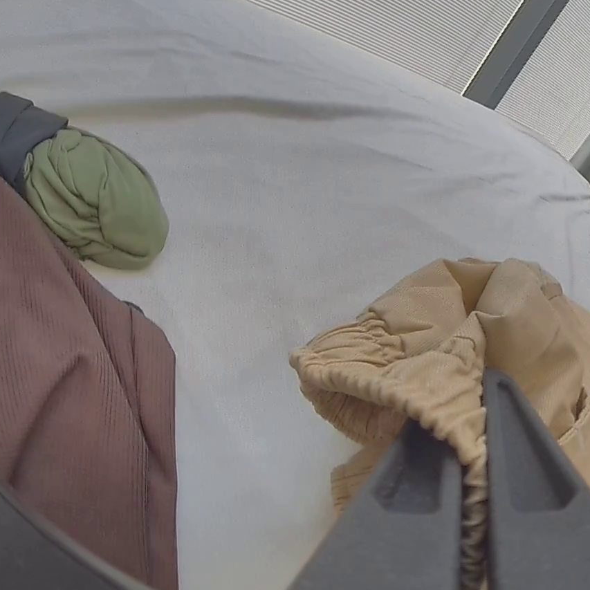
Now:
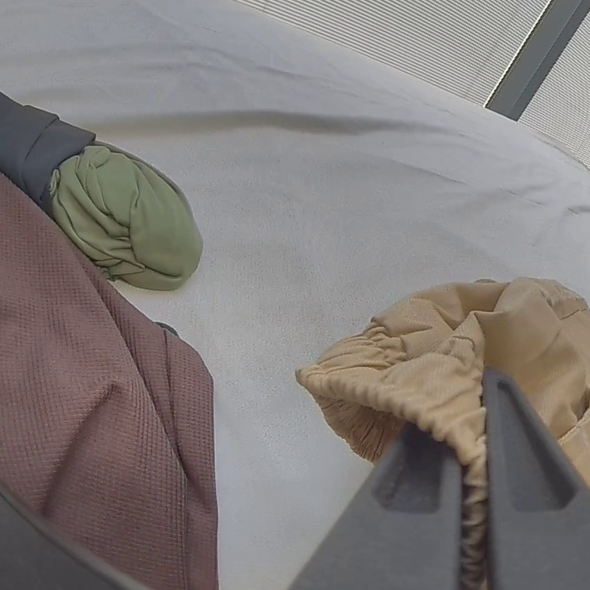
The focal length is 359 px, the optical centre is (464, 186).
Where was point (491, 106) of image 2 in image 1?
[469, 93]
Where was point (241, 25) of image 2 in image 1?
[217, 10]
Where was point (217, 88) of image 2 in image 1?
[189, 74]
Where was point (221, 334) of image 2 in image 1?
[185, 312]
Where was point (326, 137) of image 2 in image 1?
[296, 123]
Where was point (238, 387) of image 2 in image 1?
[200, 362]
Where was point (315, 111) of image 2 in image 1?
[287, 96]
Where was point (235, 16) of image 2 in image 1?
[211, 2]
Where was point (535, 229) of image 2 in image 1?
[504, 216]
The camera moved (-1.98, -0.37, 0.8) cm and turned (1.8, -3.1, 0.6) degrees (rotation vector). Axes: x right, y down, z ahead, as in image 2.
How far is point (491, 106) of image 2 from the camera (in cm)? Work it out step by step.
Same point in image 1: (469, 93)
Lens distortion: small
With the camera's turn undone = (469, 93) rotated by (-1.8, 3.1, -0.6) degrees = (487, 105)
Shift in x = 487 − 491 = -4 px, too small to triangulate
Depth ≈ 156.8 cm
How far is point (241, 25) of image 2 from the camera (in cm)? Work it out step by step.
Same point in image 1: (217, 10)
Lens distortion: too large to triangulate
Depth ≈ 70.9 cm
